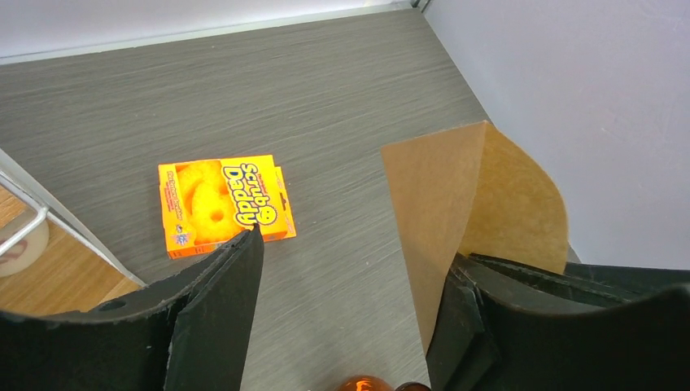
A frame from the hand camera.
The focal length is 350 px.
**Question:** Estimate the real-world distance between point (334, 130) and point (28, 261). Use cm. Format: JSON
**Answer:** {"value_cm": 39.6}

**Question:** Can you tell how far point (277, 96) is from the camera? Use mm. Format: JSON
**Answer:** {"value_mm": 537}

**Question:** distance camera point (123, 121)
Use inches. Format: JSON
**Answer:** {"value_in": 17.6}

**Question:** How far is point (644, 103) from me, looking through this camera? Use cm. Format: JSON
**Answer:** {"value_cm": 49.6}

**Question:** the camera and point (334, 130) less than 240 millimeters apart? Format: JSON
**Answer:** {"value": false}

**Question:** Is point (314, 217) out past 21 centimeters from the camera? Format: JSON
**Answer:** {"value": true}

